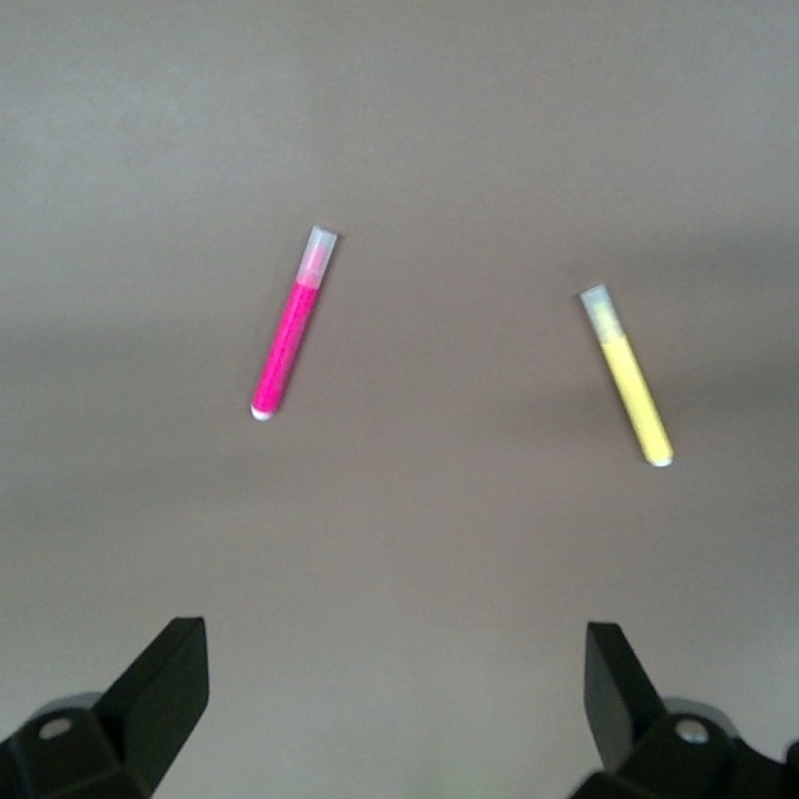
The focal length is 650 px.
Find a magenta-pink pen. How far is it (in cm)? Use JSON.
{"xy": [320, 242], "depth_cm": 39.3}
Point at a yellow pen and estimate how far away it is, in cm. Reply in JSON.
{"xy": [616, 348], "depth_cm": 41.6}
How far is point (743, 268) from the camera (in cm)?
40.0
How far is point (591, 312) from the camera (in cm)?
40.9
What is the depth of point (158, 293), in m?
0.41
